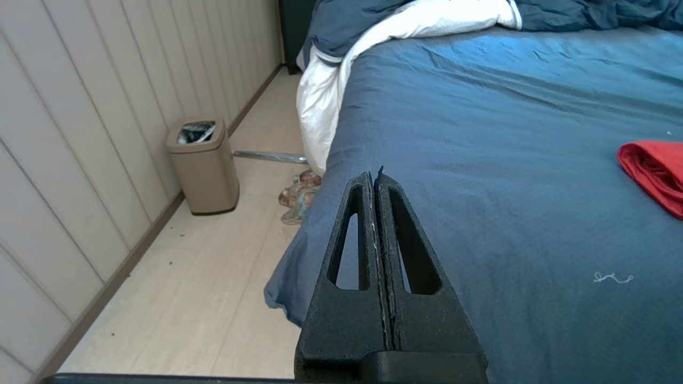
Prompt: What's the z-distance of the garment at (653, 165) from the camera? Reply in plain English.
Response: The garment at (653, 165) sits 41.7 cm from the camera.

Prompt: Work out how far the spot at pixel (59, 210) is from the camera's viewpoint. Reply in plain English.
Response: The spot at pixel (59, 210) lies at roughly 80.8 cm from the camera.

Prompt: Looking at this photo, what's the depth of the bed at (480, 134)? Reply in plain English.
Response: The camera's distance to the bed at (480, 134) comes out to 50.5 cm.

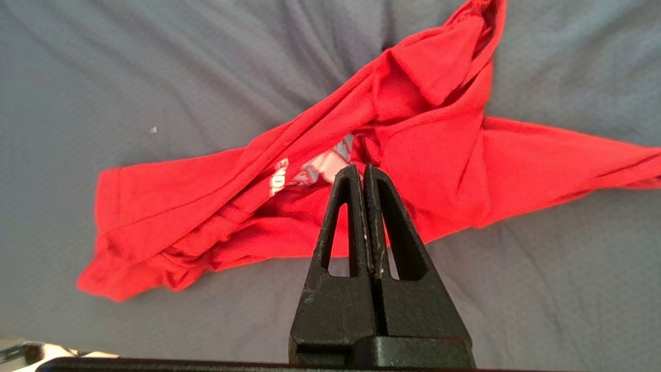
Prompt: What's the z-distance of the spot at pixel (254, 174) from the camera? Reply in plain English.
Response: The spot at pixel (254, 174) sits 30.0 cm from the camera.

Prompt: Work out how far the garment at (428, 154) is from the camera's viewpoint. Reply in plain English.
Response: The garment at (428, 154) lies at roughly 26.1 cm from the camera.

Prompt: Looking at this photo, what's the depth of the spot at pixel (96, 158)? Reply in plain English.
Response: The camera's distance to the spot at pixel (96, 158) comes out to 37.5 cm.

